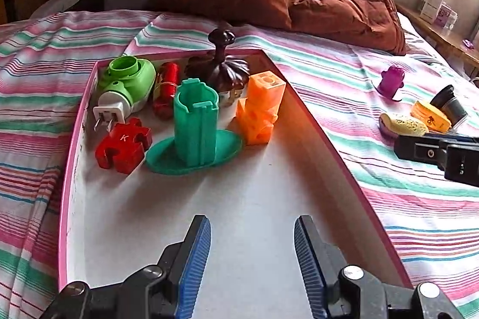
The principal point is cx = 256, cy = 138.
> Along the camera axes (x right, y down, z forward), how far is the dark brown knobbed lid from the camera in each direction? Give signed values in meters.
(-0.028, -0.080, 0.233)
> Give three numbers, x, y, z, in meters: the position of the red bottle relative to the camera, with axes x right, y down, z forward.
(-0.075, -0.057, 0.219)
